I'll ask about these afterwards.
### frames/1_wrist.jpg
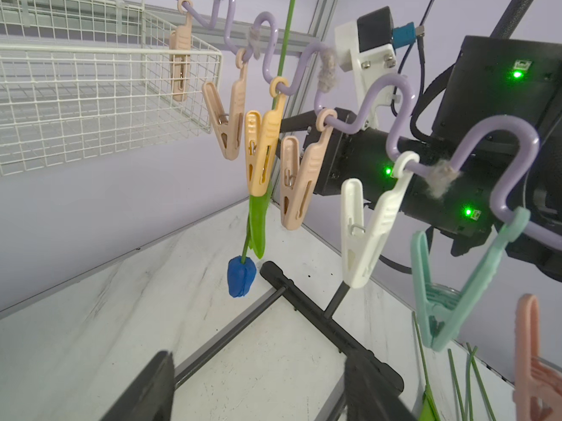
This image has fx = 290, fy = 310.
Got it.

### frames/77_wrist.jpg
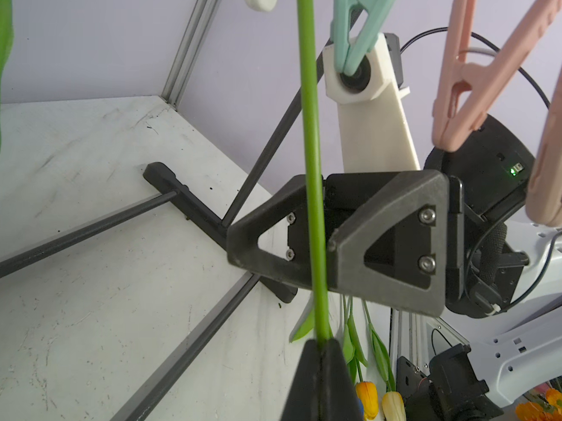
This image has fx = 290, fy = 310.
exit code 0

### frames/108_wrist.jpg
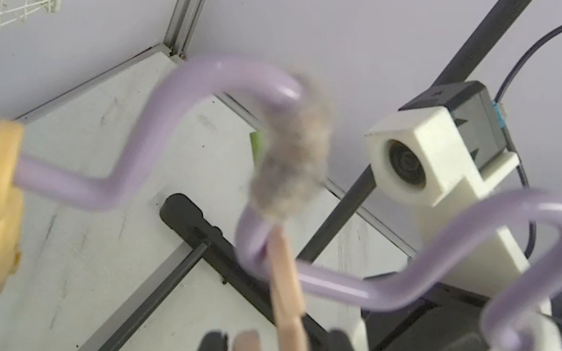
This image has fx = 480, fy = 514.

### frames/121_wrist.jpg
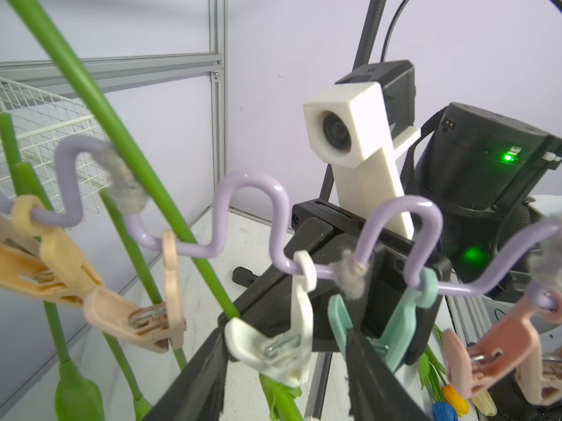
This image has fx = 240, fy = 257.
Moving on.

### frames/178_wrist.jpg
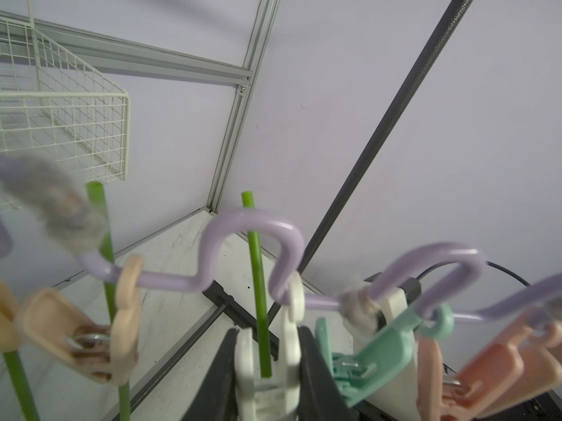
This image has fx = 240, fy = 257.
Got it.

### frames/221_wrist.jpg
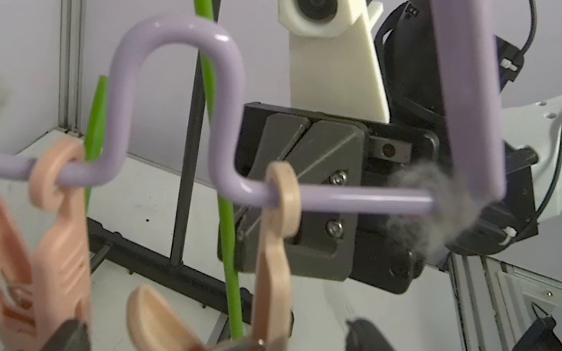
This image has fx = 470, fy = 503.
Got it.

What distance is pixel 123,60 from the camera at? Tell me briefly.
The depth is 7.8 cm.
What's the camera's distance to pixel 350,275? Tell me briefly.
Estimated at 24.2 cm.
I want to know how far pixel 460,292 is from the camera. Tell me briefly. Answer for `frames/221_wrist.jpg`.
The camera is 75.9 cm from pixel 460,292.
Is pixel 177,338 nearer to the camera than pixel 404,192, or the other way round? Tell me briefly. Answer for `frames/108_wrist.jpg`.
Pixel 404,192 is closer.
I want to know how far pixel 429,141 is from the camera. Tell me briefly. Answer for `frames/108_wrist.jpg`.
About 17.8 cm from the camera.
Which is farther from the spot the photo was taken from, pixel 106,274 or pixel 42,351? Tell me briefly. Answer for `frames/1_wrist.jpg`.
Pixel 106,274, it's more distant.
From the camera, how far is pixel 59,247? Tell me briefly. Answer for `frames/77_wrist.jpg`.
Somewhere near 36.8 cm.
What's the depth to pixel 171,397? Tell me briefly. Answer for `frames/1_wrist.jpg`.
Roughly 9.3 cm from the viewpoint.
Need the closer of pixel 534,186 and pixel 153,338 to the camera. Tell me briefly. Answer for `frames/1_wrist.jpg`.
Closer: pixel 534,186
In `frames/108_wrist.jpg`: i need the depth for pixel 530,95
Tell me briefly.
The depth is 58.4 cm.
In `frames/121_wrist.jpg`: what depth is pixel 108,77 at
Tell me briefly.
Its depth is about 35.4 cm.
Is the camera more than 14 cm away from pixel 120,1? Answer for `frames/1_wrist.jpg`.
yes
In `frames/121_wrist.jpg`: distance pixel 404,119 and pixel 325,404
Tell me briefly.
Looks like 45.8 cm.
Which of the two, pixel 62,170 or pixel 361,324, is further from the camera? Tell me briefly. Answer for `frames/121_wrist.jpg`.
Pixel 361,324.
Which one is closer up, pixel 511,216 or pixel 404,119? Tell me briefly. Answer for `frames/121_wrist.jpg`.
Pixel 404,119, by the look of it.
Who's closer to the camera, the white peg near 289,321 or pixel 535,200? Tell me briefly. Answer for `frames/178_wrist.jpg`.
The nearer one is the white peg near 289,321.
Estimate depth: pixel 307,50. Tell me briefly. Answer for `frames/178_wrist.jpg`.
It's 53.8 cm away.
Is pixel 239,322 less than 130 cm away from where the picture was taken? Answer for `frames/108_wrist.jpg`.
yes
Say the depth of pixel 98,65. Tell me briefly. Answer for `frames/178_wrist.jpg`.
Depth: 29.4 cm.
